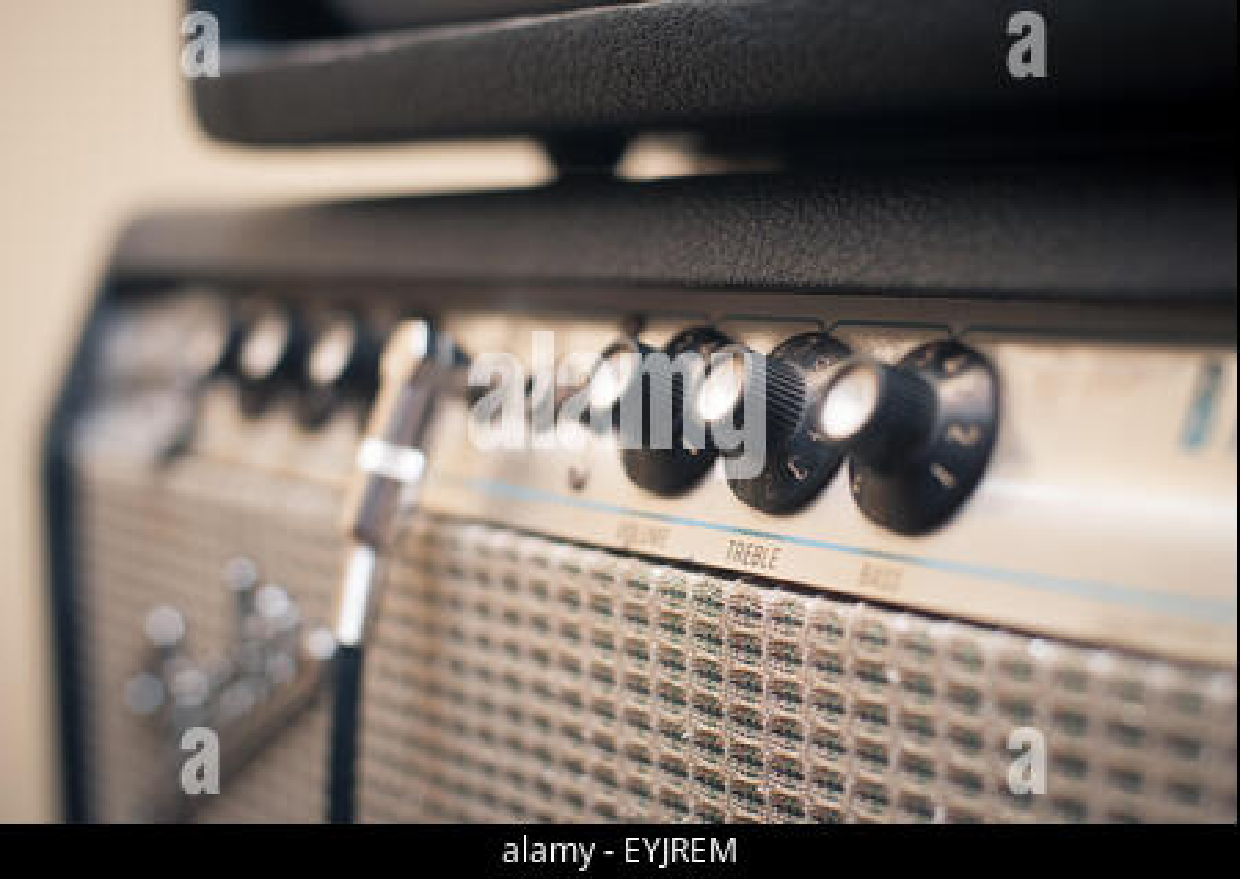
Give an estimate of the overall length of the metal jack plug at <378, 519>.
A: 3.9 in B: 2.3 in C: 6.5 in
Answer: A
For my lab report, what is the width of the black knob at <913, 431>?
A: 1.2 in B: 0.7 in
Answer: A
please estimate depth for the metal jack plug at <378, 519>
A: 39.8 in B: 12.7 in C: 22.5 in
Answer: B
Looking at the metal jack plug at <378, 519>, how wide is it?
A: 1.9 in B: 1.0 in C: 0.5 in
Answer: C
